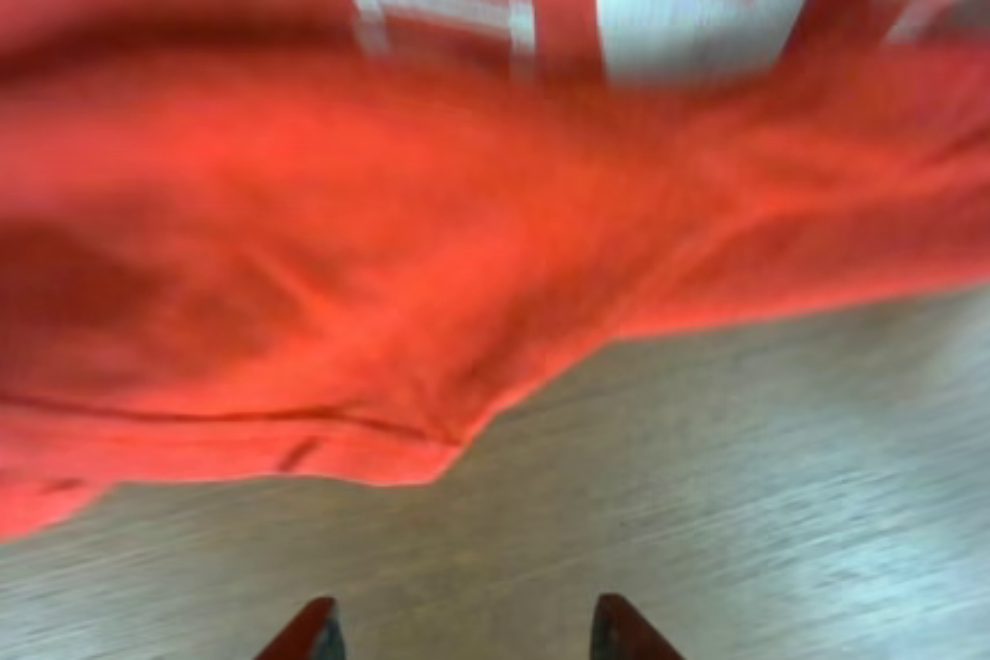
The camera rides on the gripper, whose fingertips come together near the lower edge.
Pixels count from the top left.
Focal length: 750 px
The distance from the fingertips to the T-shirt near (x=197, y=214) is 11.8 cm.
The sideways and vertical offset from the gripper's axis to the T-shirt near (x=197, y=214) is 6.2 cm left and 2.9 cm up.
